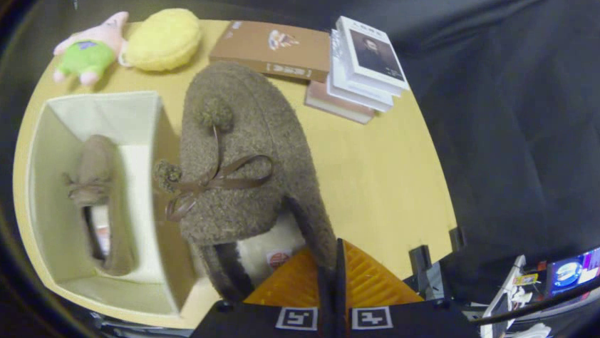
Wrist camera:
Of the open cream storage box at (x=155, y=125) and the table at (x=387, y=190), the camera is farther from the table.
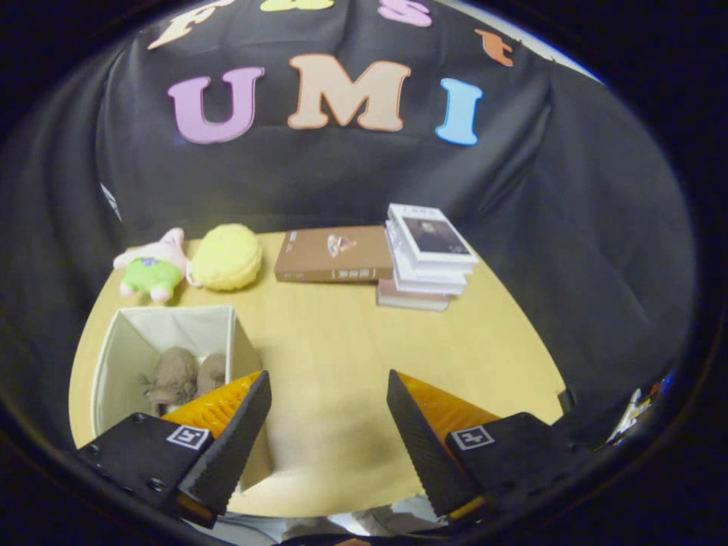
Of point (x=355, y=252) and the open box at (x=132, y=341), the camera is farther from point (x=355, y=252).
